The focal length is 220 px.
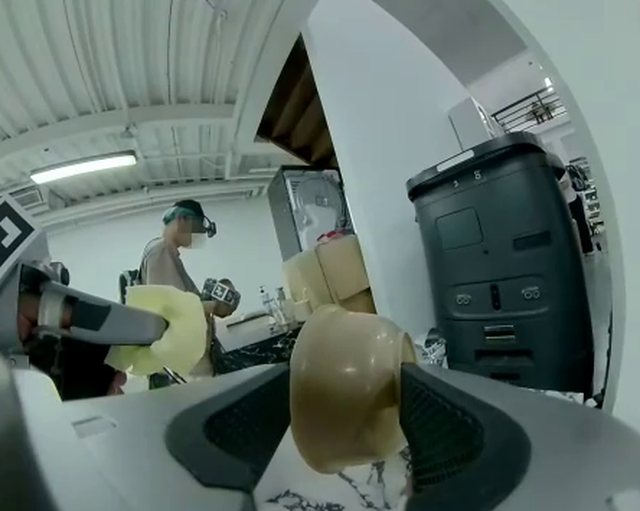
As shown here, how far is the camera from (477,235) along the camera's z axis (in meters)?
0.588

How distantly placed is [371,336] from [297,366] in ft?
0.122

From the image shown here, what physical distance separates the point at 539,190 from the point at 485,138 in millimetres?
1398

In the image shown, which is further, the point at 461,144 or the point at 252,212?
the point at 252,212

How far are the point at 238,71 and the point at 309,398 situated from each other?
2.340 m

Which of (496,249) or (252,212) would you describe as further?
(252,212)

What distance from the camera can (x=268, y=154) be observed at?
9.194 ft

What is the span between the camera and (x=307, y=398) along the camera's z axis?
89 mm

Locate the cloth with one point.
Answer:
(173, 334)

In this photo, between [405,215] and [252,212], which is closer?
[405,215]

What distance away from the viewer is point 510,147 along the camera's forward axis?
0.457 metres

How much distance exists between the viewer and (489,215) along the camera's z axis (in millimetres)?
549

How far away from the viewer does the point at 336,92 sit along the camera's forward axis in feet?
3.229

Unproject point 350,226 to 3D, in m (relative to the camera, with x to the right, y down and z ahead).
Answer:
(0.275, -0.261, 1.935)

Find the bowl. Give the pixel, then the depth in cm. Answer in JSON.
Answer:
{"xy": [348, 389], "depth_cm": 8.8}

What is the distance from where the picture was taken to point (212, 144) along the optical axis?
2.490 m

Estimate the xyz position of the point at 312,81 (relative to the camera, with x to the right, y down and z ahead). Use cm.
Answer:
(-10.9, -152.2, 163.0)

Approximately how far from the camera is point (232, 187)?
3.187m

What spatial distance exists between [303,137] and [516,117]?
479.3 cm
